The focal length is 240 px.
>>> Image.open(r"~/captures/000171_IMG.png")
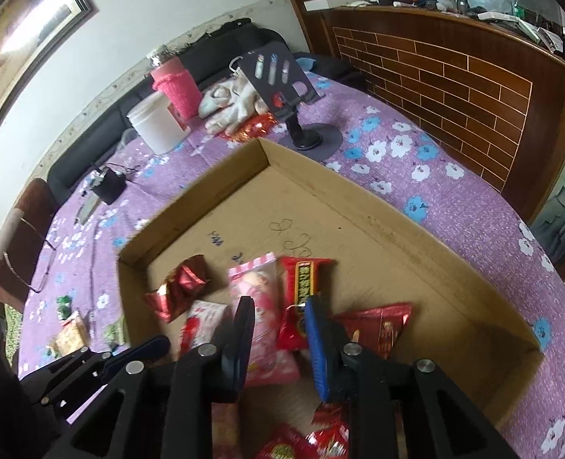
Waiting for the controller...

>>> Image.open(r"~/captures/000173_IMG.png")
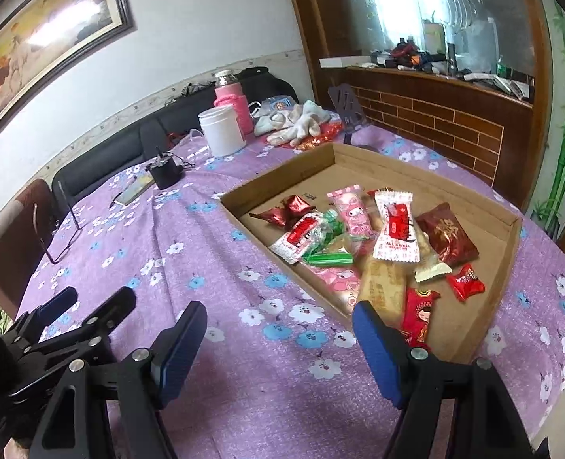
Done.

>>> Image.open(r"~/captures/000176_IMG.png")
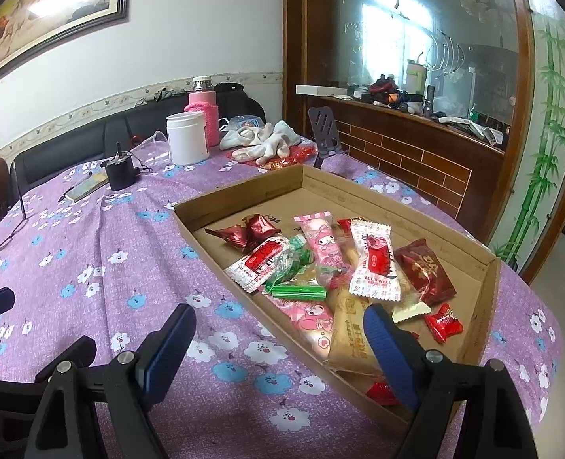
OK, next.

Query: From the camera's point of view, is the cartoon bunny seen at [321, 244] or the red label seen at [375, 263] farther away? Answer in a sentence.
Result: The cartoon bunny is further.
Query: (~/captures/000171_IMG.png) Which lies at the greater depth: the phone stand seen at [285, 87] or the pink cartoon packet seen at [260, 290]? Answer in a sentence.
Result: The phone stand sits farther back.
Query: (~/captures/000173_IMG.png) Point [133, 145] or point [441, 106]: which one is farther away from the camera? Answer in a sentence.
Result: Point [133, 145] is deeper.
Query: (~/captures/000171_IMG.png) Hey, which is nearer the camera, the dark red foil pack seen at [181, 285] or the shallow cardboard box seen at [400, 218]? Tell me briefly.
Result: Should be the shallow cardboard box.
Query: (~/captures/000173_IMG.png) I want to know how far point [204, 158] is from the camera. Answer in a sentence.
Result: The camera is 54.1 cm from point [204, 158].
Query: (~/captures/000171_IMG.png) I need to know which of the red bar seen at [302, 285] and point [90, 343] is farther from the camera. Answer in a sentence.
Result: The farther one is point [90, 343].
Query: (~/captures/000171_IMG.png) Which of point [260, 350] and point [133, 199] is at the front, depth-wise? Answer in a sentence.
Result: That's point [260, 350].
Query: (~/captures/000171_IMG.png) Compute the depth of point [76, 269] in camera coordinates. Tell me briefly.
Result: 31.4 cm or so.
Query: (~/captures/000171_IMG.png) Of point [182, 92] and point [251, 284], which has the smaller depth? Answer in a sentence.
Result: Point [251, 284] is the nearer one.
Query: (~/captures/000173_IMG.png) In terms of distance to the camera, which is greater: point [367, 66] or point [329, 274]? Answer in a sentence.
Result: I think point [367, 66].
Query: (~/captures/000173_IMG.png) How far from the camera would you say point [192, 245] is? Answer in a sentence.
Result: I'd say 30.1 cm.
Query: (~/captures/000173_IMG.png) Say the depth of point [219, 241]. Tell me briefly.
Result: Depth: 29.7 cm.
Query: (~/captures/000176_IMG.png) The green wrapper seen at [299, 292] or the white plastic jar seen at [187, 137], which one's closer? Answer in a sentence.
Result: The nearer one is the green wrapper.
